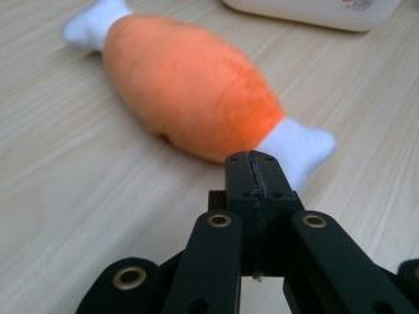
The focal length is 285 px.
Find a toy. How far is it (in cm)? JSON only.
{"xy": [191, 88], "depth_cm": 14.9}
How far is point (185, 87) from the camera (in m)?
0.150
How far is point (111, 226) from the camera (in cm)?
15.5
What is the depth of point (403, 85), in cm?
24.6
